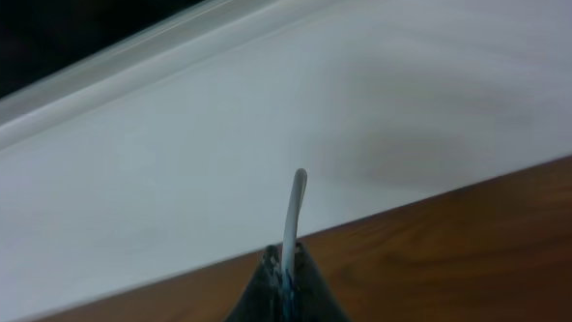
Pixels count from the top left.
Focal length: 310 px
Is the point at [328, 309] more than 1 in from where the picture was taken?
Yes

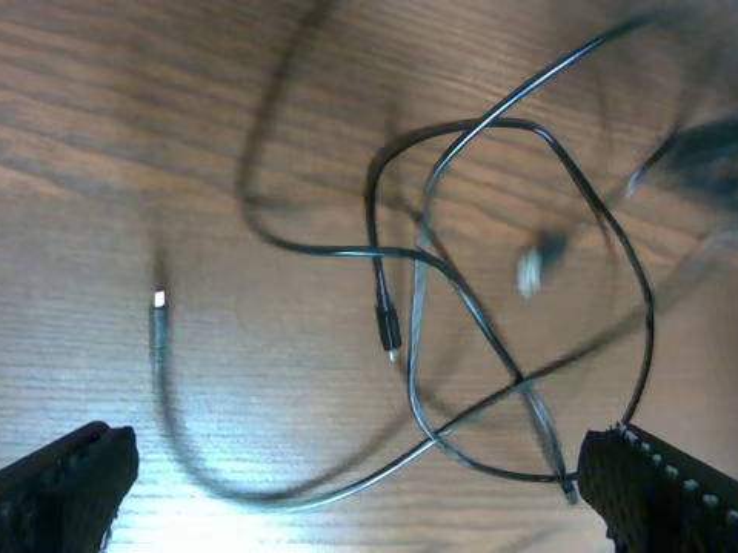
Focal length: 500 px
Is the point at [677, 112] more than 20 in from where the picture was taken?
No

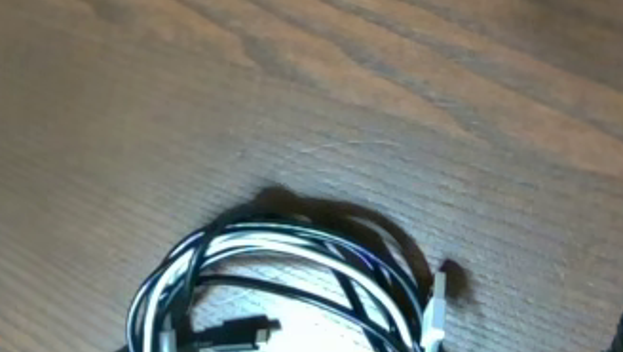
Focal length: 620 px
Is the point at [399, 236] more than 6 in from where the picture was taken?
Yes

